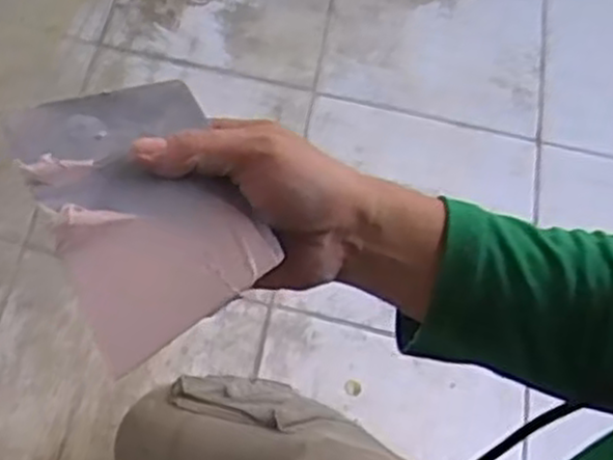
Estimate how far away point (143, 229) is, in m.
0.380
